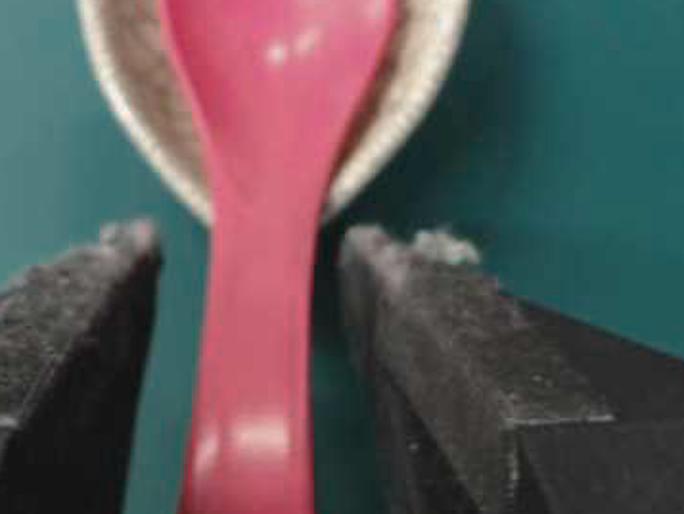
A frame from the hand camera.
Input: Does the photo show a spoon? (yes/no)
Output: Yes
